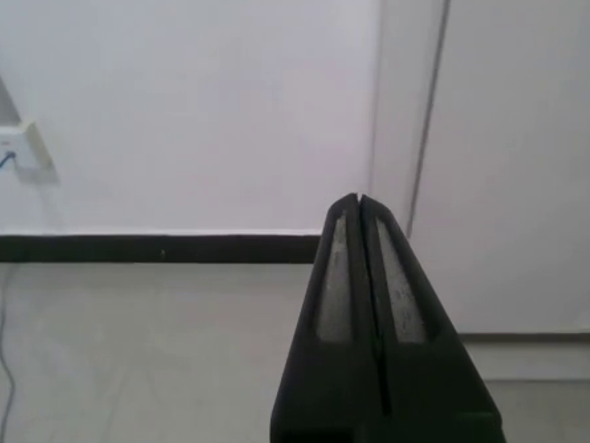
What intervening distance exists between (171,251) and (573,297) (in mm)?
573

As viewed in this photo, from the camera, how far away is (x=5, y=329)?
0.673 m

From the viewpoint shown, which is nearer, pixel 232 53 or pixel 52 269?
pixel 232 53

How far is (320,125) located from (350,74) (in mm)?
79

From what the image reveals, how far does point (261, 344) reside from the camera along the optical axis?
63.4cm

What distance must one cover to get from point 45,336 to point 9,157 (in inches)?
10.36

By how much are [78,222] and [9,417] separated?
0.932 ft

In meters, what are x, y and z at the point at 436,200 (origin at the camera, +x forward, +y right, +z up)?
(0.377, 0.126, 0.018)

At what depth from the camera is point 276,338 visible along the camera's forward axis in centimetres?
64.0

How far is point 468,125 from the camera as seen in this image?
0.330 m

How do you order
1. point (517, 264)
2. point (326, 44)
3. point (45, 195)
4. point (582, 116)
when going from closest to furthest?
point (582, 116) < point (517, 264) < point (326, 44) < point (45, 195)

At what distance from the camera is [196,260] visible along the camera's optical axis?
0.726 m

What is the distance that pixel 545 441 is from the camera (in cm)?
51.9

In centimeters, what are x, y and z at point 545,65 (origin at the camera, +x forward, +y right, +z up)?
(29.8, 17.9, 11.2)

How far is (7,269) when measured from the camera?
75.2 cm

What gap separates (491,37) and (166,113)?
427 mm

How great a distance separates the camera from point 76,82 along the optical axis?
570 millimetres

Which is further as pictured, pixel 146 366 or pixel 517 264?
pixel 146 366

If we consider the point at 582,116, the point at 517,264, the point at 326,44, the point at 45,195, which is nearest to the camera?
the point at 582,116

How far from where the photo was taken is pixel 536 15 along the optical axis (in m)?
0.278

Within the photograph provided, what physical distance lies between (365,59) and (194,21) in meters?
0.207

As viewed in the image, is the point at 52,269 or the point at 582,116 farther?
the point at 52,269

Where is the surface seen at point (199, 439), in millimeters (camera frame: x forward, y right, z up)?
(545, -119, -273)
